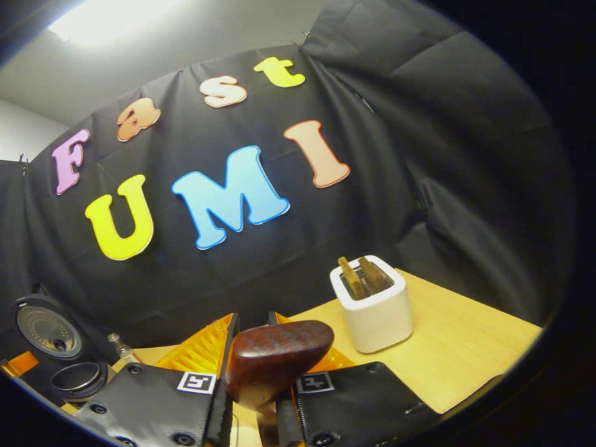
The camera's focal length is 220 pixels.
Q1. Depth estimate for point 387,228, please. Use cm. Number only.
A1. 82.5

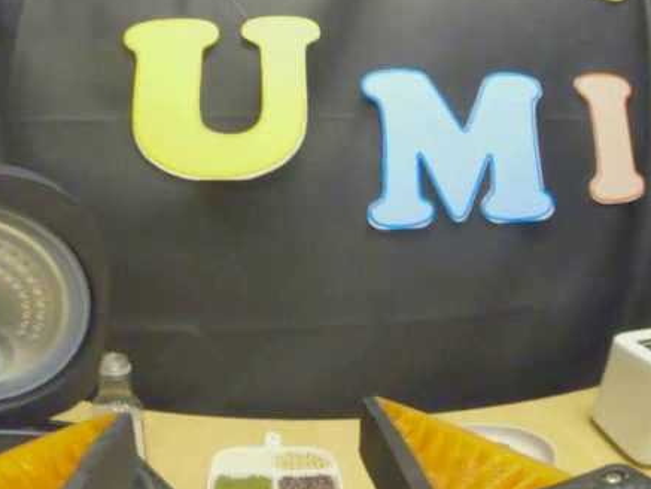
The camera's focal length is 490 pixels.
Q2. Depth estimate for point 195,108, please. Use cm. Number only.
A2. 77.6

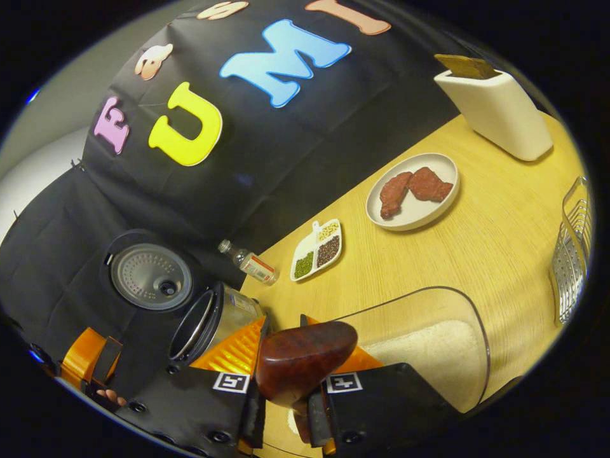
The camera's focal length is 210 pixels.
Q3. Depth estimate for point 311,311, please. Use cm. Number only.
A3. 36.9

